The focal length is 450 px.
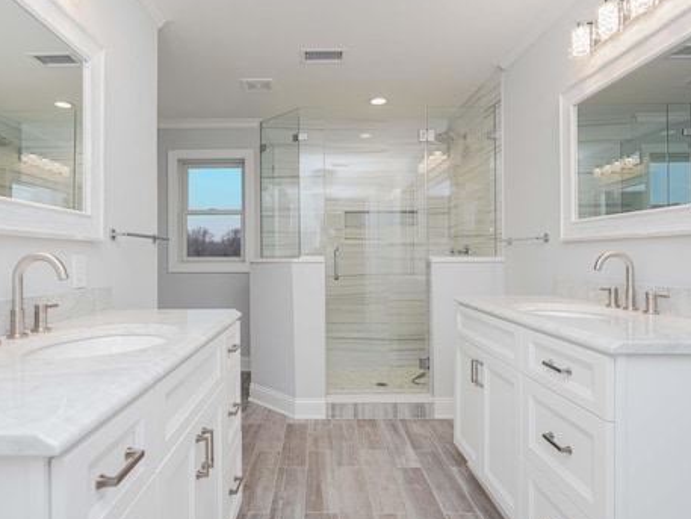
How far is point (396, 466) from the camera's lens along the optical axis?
2.43 metres

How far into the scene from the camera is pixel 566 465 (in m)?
1.41

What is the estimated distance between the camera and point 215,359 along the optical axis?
57.5 inches

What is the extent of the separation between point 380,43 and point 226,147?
6.92 feet

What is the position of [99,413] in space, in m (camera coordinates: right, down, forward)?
(-0.36, 0.22, 0.63)

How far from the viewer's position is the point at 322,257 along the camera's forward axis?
3.28 meters

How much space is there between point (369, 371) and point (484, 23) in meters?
2.63

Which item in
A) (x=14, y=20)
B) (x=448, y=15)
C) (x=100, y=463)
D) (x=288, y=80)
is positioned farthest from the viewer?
(x=288, y=80)

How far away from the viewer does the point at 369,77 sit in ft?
10.7

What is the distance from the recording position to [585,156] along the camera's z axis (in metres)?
2.29

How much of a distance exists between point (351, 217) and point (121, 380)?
10.9 ft

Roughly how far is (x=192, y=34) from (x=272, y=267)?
1637 millimetres

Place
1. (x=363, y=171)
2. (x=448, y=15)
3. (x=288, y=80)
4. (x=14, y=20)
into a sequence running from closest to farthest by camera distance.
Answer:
(x=14, y=20)
(x=448, y=15)
(x=288, y=80)
(x=363, y=171)

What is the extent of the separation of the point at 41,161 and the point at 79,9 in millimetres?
617

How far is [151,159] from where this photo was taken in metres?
2.30

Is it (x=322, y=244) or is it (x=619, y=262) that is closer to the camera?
(x=619, y=262)

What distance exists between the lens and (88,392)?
2.28 ft

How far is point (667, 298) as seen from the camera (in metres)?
1.75

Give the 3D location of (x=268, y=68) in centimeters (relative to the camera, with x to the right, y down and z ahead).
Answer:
(-53, -130, 306)

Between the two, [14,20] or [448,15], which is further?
[448,15]

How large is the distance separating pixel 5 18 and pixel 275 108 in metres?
2.83

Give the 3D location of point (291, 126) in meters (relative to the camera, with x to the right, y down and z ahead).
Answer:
(-0.46, -1.11, 3.74)

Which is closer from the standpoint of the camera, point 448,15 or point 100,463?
point 100,463
